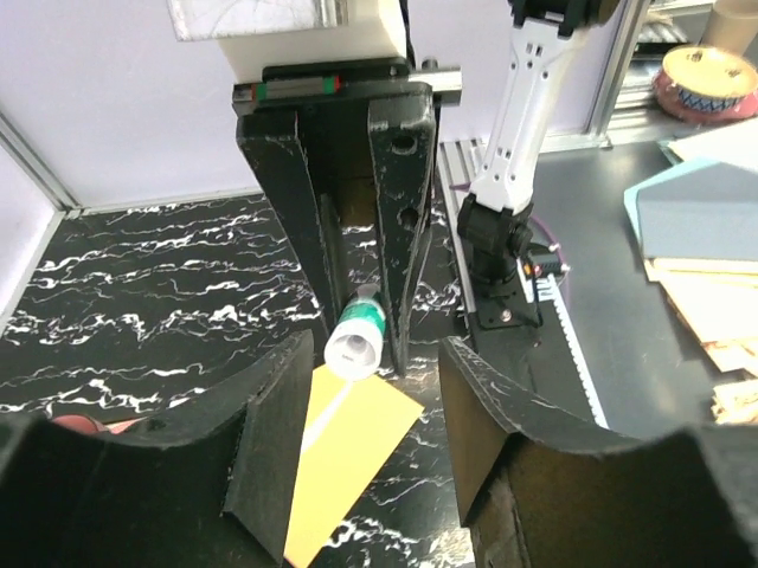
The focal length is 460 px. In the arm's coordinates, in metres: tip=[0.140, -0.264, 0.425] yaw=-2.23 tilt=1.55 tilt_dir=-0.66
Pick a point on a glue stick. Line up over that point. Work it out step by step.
Glue stick: at (353, 346)
Going straight down, the gripper lands at: (379, 368)
Error right in the picture ≈ -0.009 m
Error up in the picture ≈ 0.008 m
Picture right, in the arm's axes = (cos(yaw), sin(yaw)) = (cos(-2.23), sin(-2.23)) = (-0.612, -0.790)
Picture up, in the arm's axes = (-sin(yaw), cos(yaw)) = (0.790, -0.612)
Move = error right × picture right + error up × picture up = -0.009 × (-0.612, -0.790) + 0.008 × (0.790, -0.612) = (0.012, 0.002) m
Goal = tip + move = (0.140, -0.264) + (0.012, 0.002) = (0.152, -0.262) m
Distance to move = √(0.012² + 0.002²) = 0.012 m
Lined up before moving (within 0.02 m)? 0.012 < 0.02, so yes
